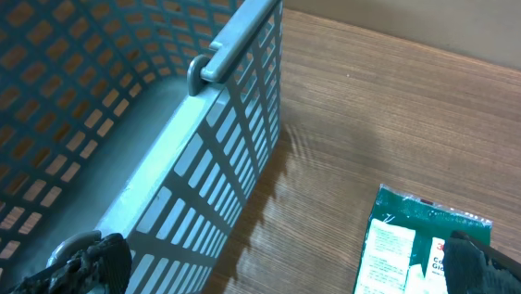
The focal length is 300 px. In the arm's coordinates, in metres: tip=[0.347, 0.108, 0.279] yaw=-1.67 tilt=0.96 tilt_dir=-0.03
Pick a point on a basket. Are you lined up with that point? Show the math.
Basket: at (130, 97)
Where the gripper would land if lowered straight down: (309, 292)
Error right in the image: about -0.264 m
Error up in the image: about 0.260 m
Image right, in the arm's axes = (cos(yaw), sin(yaw)) = (cos(-1.67), sin(-1.67)) = (-0.099, -0.995)
Image up, in the arm's axes = (-sin(yaw), cos(yaw)) = (0.995, -0.099)
Move = error right * image right + error up * image up = -0.264 * (-0.099, -0.995) + 0.260 * (0.995, -0.099) = (0.285, 0.237) m
Target = tip + move = (0.347, 0.108) + (0.285, 0.237) = (0.632, 0.345) m
Distance to move = sqrt(0.285^2 + 0.237^2) = 0.371 m
Lined up (within 0.02 m)? 0.371 >= 0.02, so no
